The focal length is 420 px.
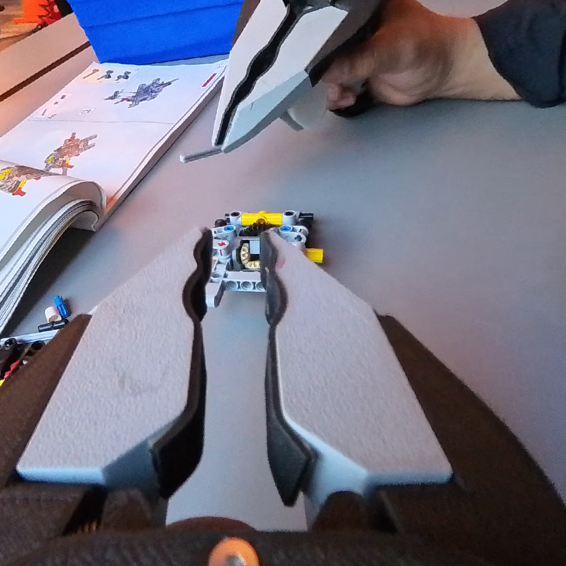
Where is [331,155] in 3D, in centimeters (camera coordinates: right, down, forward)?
(3.4, -9.5, 31.7)

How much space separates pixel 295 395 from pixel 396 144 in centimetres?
28.1

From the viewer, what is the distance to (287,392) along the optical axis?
78 mm

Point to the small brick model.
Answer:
(251, 239)

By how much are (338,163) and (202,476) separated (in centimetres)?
22.8

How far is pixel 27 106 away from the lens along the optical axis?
0.452 metres

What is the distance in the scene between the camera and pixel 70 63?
21.02 inches

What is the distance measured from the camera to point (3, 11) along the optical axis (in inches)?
135.74

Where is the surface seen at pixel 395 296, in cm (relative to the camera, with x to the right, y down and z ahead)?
(5.6, 0.6, 22.5)

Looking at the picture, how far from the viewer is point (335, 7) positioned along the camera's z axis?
0.244 meters

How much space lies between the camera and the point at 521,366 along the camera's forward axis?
19.5 cm

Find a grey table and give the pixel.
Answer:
(443, 261)

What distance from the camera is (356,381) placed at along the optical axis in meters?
0.082

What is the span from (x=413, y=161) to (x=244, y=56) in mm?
134

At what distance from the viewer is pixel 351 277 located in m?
0.236
